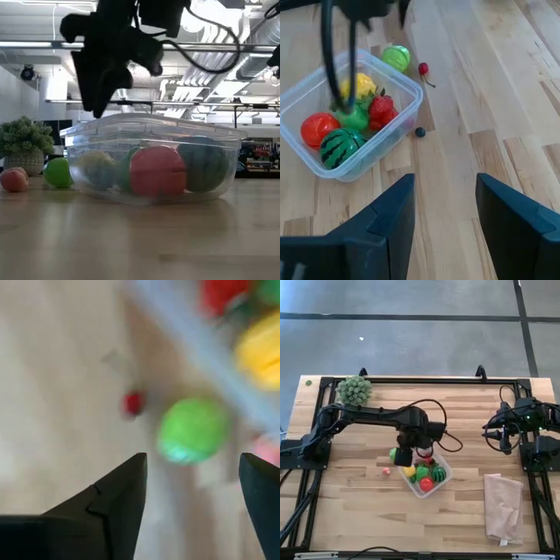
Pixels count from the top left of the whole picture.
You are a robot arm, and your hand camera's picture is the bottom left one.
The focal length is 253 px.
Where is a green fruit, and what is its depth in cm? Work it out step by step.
Location: (192, 429)
Endpoints: (161, 421), (224, 441)
Size in the image = √((224 − 161)² + (441 − 421)²) = 66 px
Physical size ≈ 5.2 cm
Depth = focal length × physical size ÷ size in the image = 253 × 5.2 ÷ 66 = 19.9 cm
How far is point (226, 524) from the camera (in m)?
0.307
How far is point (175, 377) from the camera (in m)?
0.202
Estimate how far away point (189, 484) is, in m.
0.267
